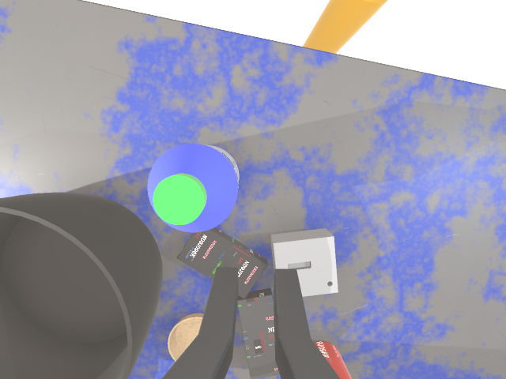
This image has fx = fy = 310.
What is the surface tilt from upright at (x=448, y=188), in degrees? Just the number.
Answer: 90
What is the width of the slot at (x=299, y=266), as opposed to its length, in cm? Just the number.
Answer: 0.8
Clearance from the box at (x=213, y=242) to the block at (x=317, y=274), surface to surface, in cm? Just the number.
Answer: 0.7
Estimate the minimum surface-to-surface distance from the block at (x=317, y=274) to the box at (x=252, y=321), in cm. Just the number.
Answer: 0.6
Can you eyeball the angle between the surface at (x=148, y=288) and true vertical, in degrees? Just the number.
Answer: 2
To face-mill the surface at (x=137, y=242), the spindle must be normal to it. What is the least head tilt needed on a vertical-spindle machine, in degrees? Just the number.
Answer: 86
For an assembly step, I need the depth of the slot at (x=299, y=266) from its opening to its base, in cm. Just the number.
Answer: 0.6
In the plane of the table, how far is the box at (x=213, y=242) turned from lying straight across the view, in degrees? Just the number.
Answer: 33
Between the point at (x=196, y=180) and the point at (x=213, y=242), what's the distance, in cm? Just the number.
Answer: 17.1
